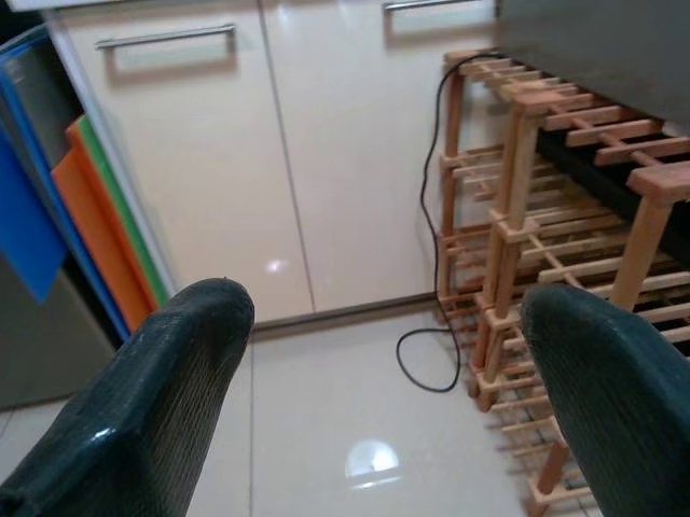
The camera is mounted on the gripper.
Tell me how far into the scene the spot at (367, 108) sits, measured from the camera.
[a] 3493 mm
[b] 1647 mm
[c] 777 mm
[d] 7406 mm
c
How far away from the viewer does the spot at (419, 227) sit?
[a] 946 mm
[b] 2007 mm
a
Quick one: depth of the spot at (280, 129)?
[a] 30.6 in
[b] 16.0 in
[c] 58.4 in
a
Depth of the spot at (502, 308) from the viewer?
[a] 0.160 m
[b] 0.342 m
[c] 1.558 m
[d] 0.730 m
d
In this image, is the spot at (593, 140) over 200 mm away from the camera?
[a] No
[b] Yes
b
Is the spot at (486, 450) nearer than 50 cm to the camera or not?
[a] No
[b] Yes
a
